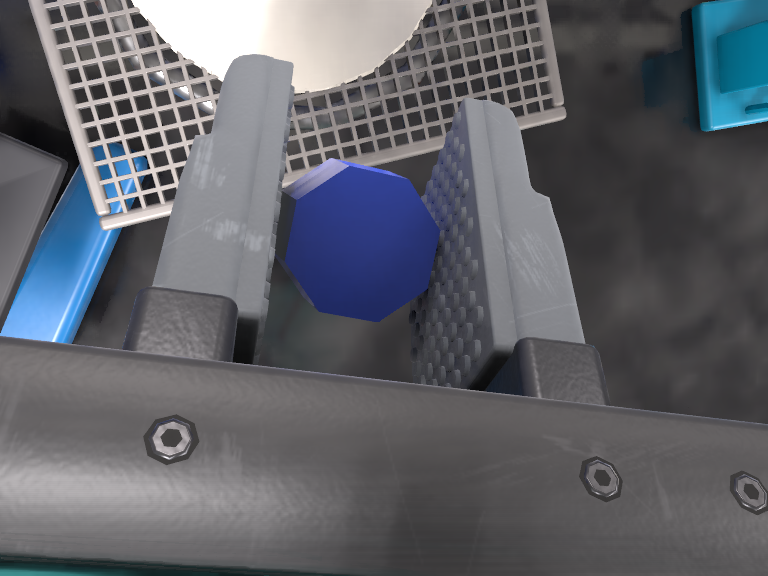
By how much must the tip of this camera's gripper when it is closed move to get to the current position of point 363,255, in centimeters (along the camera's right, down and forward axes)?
(0.2, 1.9, -2.0)

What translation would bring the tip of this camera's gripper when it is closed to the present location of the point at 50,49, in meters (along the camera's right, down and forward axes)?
(-0.079, -0.035, 0.040)

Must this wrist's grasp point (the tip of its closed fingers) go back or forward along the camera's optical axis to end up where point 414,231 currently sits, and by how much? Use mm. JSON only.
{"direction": "back", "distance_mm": 19}

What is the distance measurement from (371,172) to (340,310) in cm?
2.3

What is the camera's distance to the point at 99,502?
5.7cm

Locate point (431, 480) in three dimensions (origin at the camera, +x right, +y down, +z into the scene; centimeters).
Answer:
(0.5, 1.9, 6.5)

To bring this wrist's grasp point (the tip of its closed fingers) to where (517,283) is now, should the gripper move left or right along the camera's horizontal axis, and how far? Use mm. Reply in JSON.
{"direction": "right", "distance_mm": 23}

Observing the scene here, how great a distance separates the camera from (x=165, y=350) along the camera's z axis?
0.072 metres

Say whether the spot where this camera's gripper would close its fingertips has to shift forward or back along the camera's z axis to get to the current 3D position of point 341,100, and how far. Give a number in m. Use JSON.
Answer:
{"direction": "forward", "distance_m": 0.060}

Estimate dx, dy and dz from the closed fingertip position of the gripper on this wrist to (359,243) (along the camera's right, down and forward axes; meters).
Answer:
(0.001, 0.018, -0.020)

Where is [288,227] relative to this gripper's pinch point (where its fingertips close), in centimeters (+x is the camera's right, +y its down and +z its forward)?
(-1.1, 1.5, -1.9)

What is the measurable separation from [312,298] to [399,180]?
2.4 centimetres

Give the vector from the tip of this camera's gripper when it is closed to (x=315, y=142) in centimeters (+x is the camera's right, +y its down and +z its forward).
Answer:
(-3.4, -5.8, 25.1)

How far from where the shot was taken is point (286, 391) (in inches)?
2.64

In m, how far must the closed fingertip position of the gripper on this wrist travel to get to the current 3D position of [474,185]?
0.033

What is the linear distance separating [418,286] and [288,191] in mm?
30

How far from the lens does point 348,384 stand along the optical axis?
69mm

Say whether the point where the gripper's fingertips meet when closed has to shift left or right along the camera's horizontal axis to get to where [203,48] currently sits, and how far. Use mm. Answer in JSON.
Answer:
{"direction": "left", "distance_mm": 42}

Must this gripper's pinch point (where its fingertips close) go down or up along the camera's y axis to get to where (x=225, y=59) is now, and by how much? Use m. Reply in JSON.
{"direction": "up", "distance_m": 0.036}

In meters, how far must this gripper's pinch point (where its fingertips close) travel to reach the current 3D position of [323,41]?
0.067
